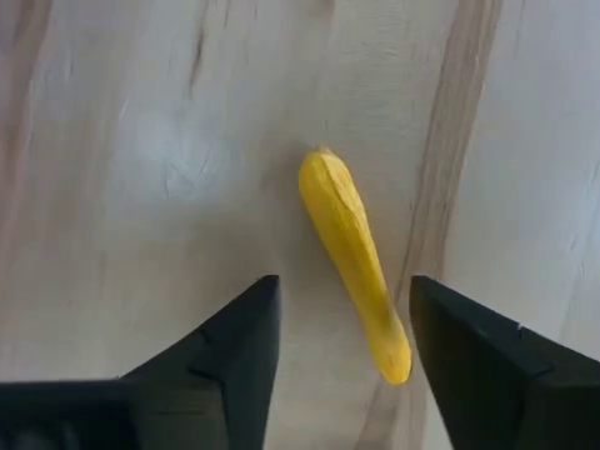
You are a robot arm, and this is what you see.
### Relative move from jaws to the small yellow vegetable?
Left: 0.1 centimetres / up: 0.9 centimetres / forward: 0.2 centimetres

